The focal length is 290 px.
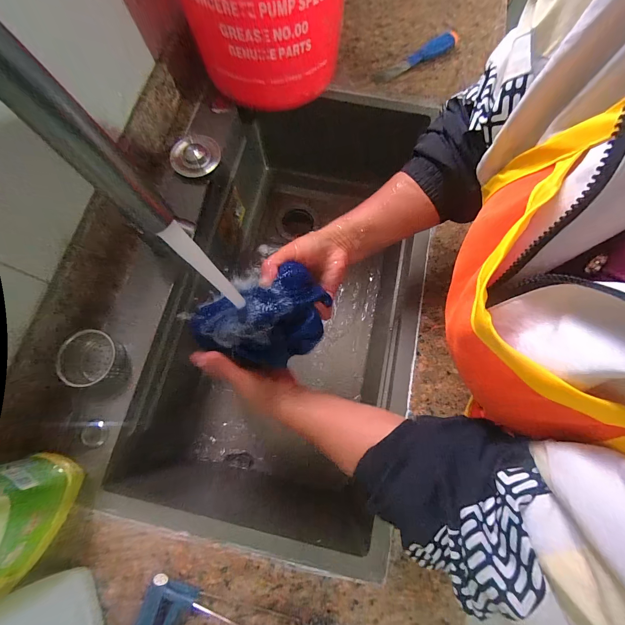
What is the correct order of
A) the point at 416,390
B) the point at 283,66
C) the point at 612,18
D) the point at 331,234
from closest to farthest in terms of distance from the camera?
1. the point at 612,18
2. the point at 331,234
3. the point at 416,390
4. the point at 283,66

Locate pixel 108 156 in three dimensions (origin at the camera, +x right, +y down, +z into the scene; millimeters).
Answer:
(-102, -78, 145)

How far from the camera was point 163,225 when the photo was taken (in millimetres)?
181

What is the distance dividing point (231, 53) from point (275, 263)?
0.373m

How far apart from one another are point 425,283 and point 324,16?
42.1 cm

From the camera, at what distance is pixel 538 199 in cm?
17.4

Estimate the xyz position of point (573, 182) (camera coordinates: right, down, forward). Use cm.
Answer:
(14.8, -7.4, 16.5)

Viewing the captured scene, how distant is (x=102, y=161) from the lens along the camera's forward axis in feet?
0.472

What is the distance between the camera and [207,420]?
1.887 feet

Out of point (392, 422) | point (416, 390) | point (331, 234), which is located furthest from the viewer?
point (416, 390)

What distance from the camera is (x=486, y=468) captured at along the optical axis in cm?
20.8

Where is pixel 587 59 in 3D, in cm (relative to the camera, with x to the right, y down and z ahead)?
(15.1, -13.9, 16.0)

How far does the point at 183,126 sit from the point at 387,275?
0.490 m

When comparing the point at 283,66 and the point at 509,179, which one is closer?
the point at 509,179

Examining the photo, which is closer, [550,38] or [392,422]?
[550,38]

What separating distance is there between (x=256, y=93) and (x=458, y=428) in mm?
582

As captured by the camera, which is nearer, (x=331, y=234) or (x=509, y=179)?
(x=509, y=179)

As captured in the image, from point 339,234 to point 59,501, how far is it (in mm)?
445

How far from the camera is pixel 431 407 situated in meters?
0.400

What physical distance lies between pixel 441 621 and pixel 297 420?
0.289 meters

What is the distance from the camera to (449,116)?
0.293 metres

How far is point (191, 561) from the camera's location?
352 millimetres

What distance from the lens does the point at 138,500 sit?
37.5 cm
